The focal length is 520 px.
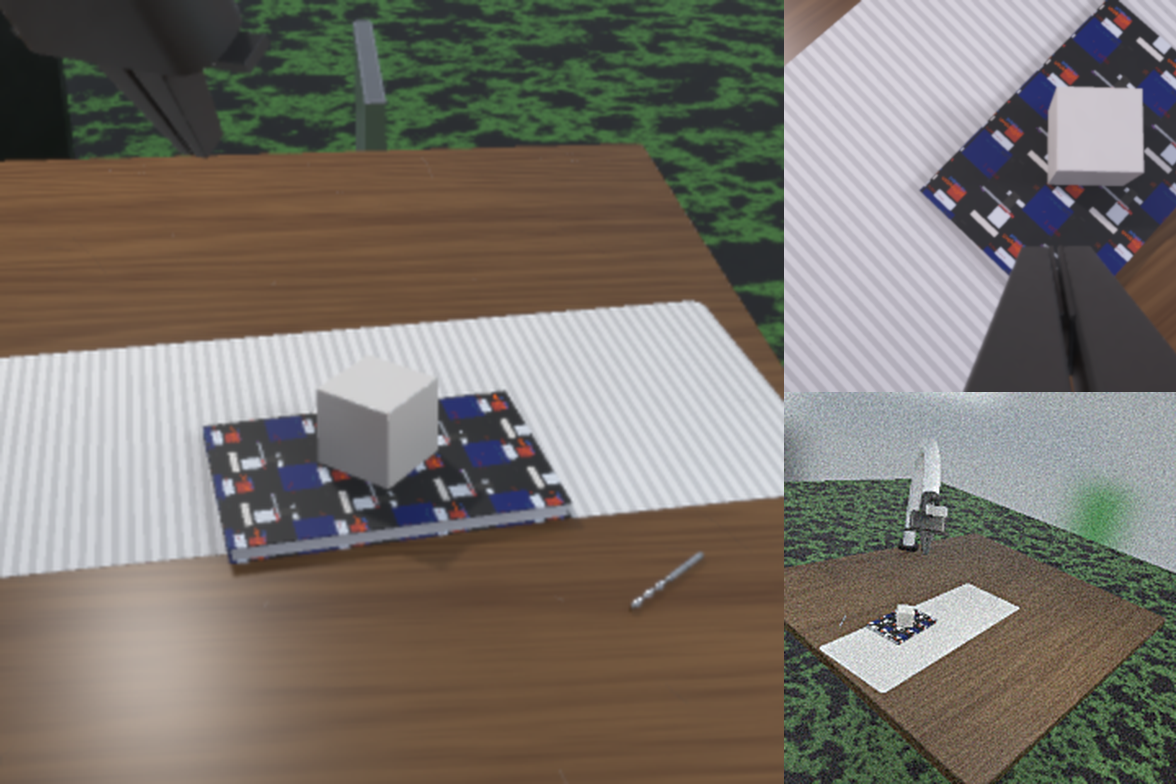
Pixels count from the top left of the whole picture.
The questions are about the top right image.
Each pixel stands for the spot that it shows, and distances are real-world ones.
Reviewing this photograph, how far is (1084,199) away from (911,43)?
15.1 centimetres

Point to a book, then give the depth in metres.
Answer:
(1102, 217), 0.310 metres

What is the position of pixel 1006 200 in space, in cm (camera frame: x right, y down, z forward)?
(1.6, 0.3, 31.3)

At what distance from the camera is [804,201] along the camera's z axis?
1.068 ft

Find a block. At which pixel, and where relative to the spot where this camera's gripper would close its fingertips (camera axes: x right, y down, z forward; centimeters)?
(1095, 136), offset (4.4, -4.9, 15.1)

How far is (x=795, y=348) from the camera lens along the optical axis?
313mm

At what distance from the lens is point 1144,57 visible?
1.059 feet

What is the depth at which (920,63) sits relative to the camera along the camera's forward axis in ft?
1.102

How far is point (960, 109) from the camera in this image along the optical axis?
33.1cm

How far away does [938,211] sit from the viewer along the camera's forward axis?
322 millimetres

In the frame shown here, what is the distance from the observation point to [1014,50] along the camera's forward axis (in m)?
0.335

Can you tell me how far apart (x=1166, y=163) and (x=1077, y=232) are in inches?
2.76

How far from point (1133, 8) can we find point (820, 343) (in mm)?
291

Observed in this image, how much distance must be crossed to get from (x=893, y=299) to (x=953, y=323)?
3.9 centimetres

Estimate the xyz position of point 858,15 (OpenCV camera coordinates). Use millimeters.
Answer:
(-79, -118, 341)

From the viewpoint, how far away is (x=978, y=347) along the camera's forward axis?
1.019 ft
